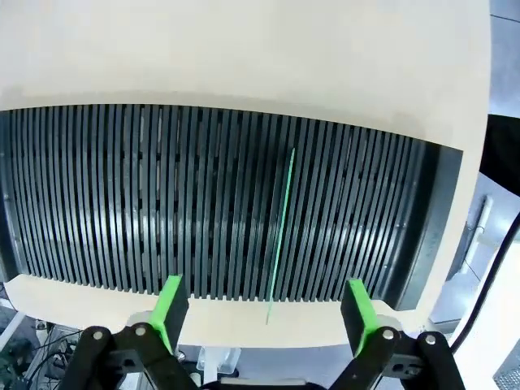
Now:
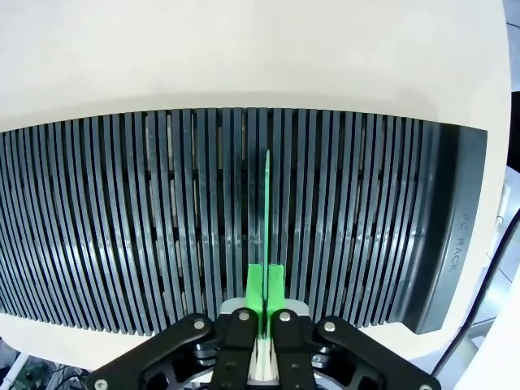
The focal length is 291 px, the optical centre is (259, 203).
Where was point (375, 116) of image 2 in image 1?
[376, 131]
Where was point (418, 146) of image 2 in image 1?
[407, 157]
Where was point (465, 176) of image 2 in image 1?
[442, 184]
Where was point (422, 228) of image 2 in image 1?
[404, 222]
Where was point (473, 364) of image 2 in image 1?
hidden
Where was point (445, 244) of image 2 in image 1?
[422, 236]
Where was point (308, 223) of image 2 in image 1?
[317, 208]
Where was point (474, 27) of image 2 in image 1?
[466, 63]
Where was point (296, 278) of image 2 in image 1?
[303, 252]
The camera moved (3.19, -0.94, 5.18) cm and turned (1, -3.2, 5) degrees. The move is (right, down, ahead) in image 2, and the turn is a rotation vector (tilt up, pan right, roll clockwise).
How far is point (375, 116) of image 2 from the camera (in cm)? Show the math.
Same point in image 1: (376, 131)
Lens distortion: too large to triangulate
Estimated depth ≈ 18.2 cm
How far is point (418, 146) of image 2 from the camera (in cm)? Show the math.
Same point in image 1: (407, 157)
Lens distortion: too large to triangulate
Estimated depth ≈ 19.1 cm
